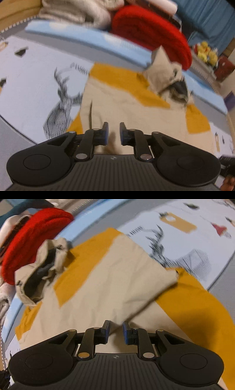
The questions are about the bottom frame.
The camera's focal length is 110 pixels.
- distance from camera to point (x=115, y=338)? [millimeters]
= 173
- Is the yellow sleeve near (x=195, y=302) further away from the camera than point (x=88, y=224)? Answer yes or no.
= No
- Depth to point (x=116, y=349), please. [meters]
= 0.165
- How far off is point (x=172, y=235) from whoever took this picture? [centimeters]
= 21.8
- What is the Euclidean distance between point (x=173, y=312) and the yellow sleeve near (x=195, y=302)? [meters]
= 0.040
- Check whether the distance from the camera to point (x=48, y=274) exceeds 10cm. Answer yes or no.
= Yes
